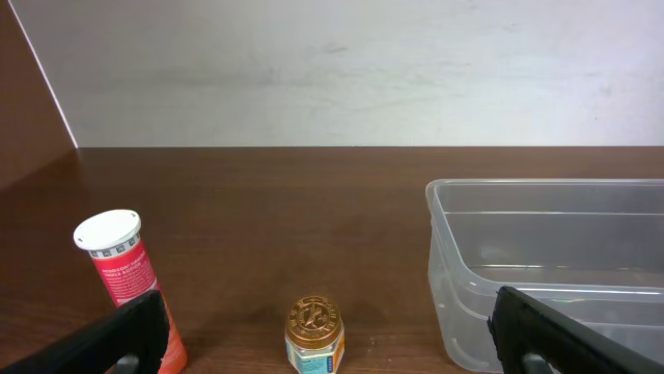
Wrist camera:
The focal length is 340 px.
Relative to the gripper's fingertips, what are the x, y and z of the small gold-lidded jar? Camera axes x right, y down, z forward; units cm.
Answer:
(-1.2, 6.4, 14.2)
